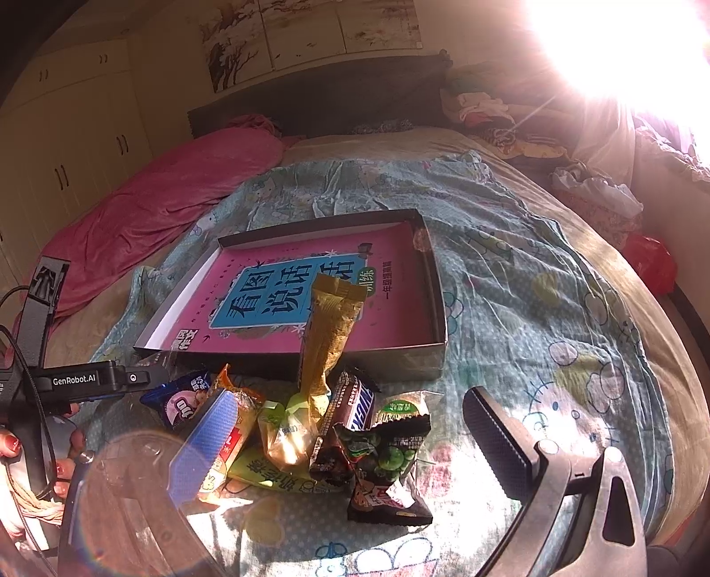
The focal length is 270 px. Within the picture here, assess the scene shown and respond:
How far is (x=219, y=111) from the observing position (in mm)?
1654

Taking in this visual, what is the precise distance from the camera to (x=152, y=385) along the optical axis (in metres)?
0.161

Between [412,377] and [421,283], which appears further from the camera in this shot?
[421,283]

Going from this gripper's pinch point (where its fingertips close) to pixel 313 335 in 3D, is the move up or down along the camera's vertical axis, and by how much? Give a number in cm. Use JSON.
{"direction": "up", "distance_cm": 2.2}

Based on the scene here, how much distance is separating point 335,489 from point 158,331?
0.258 m

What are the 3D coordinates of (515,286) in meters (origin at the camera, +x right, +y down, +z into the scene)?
(0.162, -0.024, 0.235)

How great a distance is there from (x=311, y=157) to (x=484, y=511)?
1148 millimetres

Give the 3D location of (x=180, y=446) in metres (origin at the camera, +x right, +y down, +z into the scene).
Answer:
(-0.053, 0.042, 0.064)

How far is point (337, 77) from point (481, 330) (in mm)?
2135

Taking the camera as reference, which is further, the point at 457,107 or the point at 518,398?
the point at 457,107

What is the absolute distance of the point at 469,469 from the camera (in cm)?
13.4

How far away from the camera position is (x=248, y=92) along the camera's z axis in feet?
5.165

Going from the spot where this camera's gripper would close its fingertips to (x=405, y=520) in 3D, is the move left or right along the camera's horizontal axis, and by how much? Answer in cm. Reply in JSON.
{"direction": "right", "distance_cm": 2.9}

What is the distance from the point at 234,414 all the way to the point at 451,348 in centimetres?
16.6

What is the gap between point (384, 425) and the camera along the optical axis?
0.421 ft

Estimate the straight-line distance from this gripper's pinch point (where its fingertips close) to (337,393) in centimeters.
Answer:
4.4

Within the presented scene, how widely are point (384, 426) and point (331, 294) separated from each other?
8.2cm

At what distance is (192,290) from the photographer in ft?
1.056

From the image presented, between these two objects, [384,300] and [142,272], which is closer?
[384,300]

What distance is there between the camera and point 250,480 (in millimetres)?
146

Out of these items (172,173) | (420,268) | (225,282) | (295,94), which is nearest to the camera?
(420,268)

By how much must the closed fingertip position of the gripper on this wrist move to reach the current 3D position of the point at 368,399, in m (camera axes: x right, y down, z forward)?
(0.010, 0.022, 0.043)

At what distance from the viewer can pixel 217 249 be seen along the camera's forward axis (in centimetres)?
37.7

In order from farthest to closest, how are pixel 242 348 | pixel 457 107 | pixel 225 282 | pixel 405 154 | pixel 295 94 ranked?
pixel 295 94, pixel 457 107, pixel 405 154, pixel 225 282, pixel 242 348

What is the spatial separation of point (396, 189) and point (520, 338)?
0.411 metres

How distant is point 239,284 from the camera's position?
0.320 metres

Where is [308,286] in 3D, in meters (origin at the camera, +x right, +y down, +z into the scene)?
(-0.046, -0.025, 0.285)
